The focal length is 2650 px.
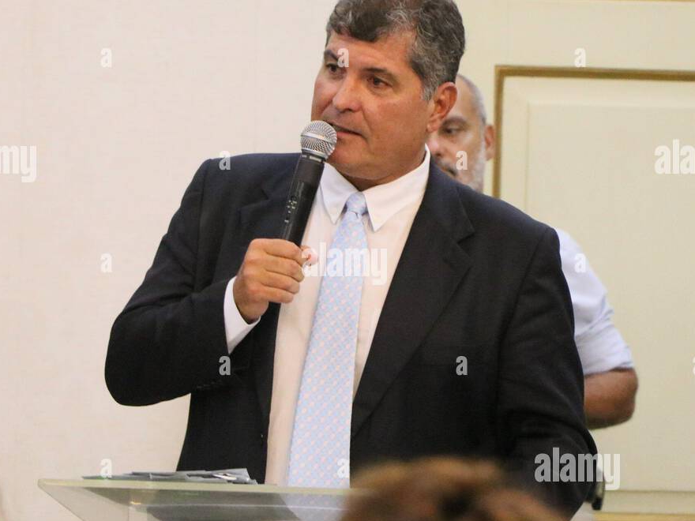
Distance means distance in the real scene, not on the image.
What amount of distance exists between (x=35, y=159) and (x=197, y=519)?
4332mm

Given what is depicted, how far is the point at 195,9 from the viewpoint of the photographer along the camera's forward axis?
775 cm

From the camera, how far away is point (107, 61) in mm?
7771

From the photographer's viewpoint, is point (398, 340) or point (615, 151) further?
point (615, 151)

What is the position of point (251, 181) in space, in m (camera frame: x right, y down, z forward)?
(-0.19, -0.16, 5.26)

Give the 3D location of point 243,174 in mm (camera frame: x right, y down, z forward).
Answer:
(-207, -171, 5284)

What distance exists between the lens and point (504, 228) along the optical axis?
5.20 meters

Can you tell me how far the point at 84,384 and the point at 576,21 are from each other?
70.7 inches

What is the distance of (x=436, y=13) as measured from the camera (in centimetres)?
507

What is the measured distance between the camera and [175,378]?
4.71m

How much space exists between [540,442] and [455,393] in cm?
24

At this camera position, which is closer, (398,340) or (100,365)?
(398,340)

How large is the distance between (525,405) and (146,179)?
3240 millimetres

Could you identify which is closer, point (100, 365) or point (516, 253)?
point (516, 253)

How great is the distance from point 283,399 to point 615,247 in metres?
2.92

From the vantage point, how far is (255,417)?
15.8 ft

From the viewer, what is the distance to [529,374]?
481 cm

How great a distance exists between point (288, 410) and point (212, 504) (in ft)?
4.97

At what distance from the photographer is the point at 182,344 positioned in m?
4.66

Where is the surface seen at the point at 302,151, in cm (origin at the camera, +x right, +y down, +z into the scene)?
(-8, -19, 468)

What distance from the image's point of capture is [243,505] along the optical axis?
3302mm
